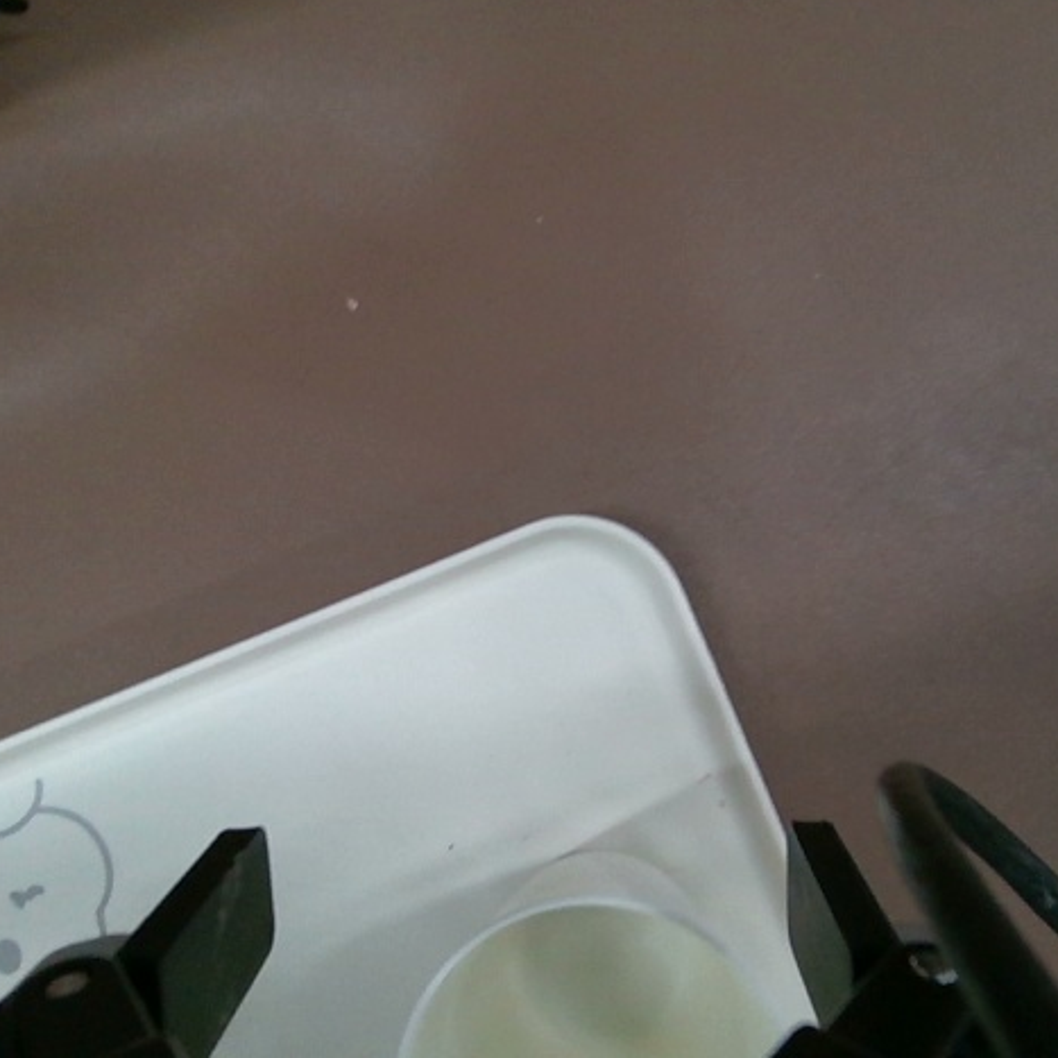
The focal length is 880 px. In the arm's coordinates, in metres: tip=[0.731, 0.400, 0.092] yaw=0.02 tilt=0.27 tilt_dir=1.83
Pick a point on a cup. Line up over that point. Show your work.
Cup: at (596, 966)
Where the gripper would land: (566, 772)
Offset right in the picture ~ 0.008 m
Offset up in the picture ~ -0.052 m
Picture right, in the arm's axes = (cos(yaw), sin(yaw)) = (cos(0.02), sin(0.02)) = (1.000, 0.020)
Picture up, in the arm's axes = (-sin(yaw), cos(yaw)) = (-0.020, 1.000)
Move = offset right * picture right + offset up * picture up = 0.008 * (1.000, 0.020) + (-0.052) * (-0.020, 1.000) = (0.009, -0.052) m
Target = tip + move = (0.731, 0.400) + (0.009, -0.052) = (0.740, 0.348) m
Length of the move = sqrt(0.009**2 + (-0.052)**2) = 0.053 m
Already lined up (within 0.02 m)? 0.053 >= 0.02, so no
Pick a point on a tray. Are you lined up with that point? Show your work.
Tray: at (513, 707)
Where the gripper would land: (566, 772)
Offset right in the picture ~ -0.016 m
Offset up in the picture ~ 0.018 m
Picture right, in the arm's axes = (cos(yaw), sin(yaw)) = (cos(0.02), sin(0.02)) = (1.000, 0.020)
Picture up, in the arm's axes = (-sin(yaw), cos(yaw)) = (-0.020, 1.000)
Move = offset right * picture right + offset up * picture up = -0.016 * (1.000, 0.020) + 0.018 * (-0.020, 1.000) = (-0.016, 0.018) m
Target = tip + move = (0.731, 0.400) + (-0.016, 0.018) = (0.715, 0.418) m
Length of the move = sqrt((-0.016)**2 + 0.018**2) = 0.024 m
Lined up (within 0.02 m)? 0.024 >= 0.02, so no
